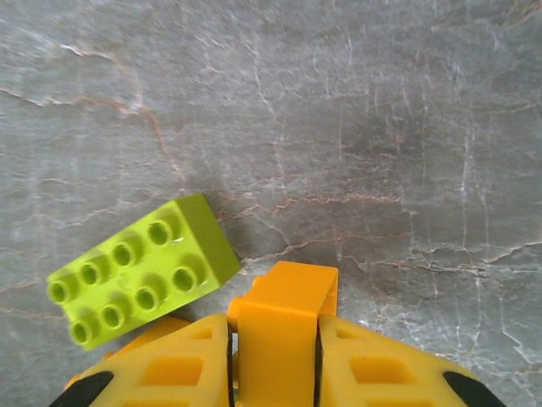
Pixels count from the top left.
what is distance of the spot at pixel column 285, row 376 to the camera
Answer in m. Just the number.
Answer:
0.083
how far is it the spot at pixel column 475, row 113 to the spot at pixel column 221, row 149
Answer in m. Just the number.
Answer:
0.080
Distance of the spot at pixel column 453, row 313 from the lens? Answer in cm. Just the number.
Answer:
10.9
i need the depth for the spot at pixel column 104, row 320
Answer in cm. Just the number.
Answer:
12.0
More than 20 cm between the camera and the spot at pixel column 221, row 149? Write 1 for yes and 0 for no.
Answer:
0
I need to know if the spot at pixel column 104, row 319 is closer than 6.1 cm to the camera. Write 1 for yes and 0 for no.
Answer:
0
